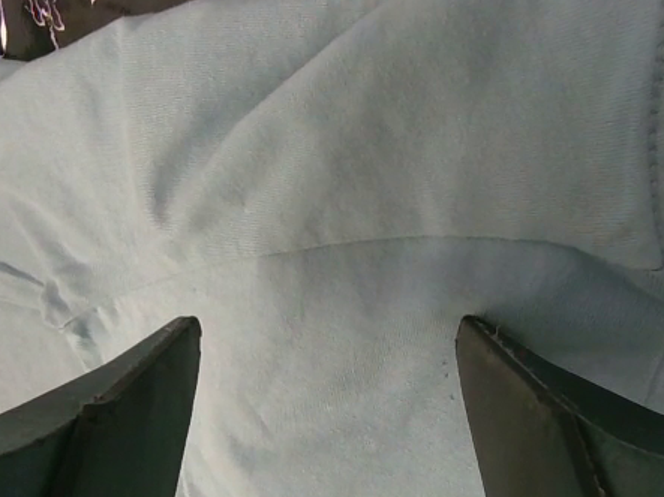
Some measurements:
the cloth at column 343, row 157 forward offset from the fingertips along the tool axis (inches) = 1.3
